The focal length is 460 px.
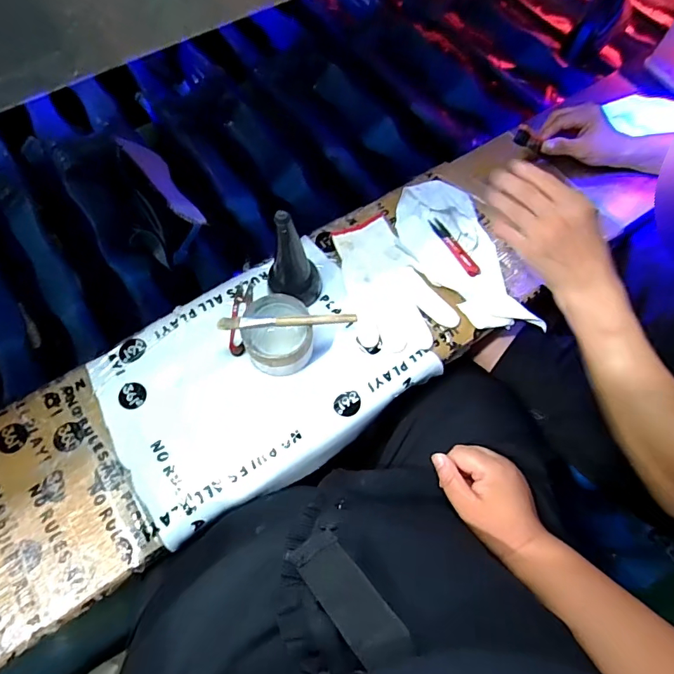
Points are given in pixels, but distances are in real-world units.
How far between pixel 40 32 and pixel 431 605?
41.3 cm

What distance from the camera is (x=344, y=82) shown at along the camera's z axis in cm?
91.0

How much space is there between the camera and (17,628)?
45.3 centimetres

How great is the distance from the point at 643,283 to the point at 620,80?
0.382 metres

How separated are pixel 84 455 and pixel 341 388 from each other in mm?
303

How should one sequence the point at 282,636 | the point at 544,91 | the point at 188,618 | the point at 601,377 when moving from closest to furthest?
the point at 282,636 < the point at 188,618 < the point at 601,377 < the point at 544,91

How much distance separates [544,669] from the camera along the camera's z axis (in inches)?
8.85

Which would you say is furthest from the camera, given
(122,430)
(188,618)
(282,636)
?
(122,430)

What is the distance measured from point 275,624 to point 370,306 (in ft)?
1.294

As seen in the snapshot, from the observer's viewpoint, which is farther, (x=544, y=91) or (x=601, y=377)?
(x=544, y=91)

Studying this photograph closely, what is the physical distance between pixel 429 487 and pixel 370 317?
221 millimetres

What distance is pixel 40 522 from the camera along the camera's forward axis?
1.610 ft

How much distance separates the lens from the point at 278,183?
773mm

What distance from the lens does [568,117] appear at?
0.676 meters

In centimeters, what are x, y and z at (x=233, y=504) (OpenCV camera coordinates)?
(-11.3, 18.3, 49.9)

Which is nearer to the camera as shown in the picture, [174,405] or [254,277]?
[174,405]

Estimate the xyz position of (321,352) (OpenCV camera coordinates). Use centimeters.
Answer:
(-1.9, 1.9, 57.1)

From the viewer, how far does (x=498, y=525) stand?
0.428m

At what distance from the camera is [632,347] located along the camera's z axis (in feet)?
1.458

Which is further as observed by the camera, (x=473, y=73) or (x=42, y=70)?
(x=473, y=73)

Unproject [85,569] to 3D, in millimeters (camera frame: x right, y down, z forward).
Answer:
(-259, 240, 473)

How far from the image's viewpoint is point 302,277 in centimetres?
56.7

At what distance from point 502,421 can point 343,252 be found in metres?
0.301
